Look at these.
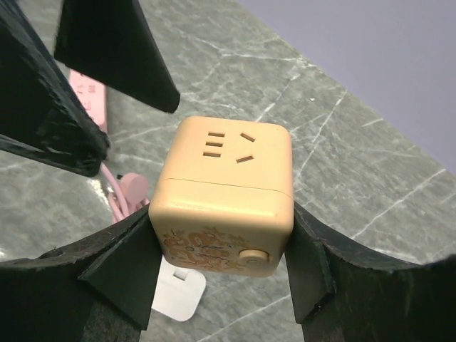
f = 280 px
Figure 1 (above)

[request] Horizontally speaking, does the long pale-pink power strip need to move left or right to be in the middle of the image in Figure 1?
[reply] right
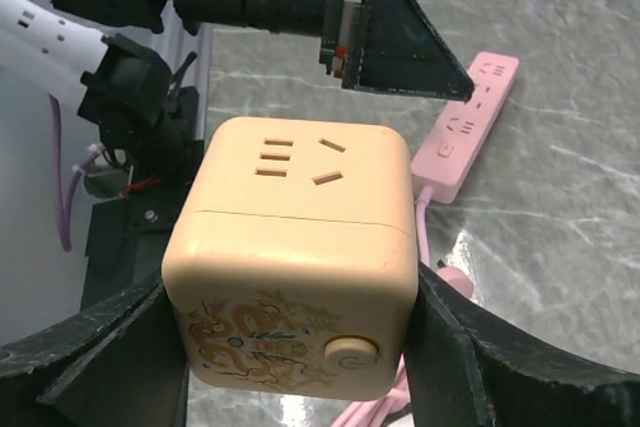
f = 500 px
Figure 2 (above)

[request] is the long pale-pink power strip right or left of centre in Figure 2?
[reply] right
